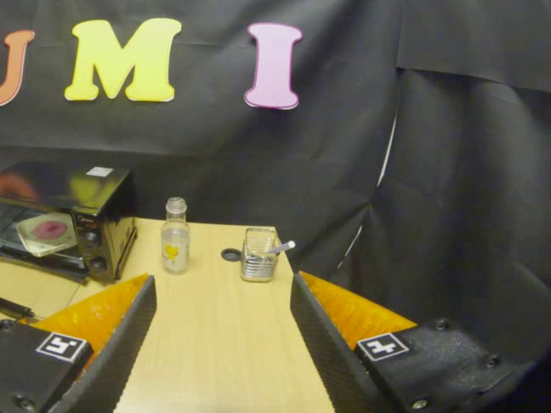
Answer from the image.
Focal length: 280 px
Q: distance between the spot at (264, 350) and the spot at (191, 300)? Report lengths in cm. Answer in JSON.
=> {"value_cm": 18.2}
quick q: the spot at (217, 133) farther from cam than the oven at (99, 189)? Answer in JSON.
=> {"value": true}
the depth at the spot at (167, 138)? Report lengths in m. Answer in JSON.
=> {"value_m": 0.739}
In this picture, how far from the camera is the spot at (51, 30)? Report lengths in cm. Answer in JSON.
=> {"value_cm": 43.5}
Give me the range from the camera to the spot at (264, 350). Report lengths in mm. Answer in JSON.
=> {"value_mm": 413}
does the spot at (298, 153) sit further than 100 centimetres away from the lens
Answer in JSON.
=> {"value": false}
